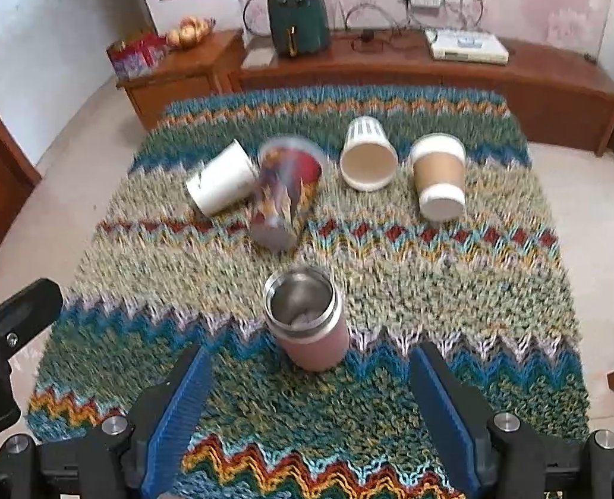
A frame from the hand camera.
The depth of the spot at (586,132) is 1257 mm.
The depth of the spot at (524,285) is 355 mm.
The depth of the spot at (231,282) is 419 mm.
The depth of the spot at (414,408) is 306 mm.
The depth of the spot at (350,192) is 468 mm.
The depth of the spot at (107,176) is 1719 mm.
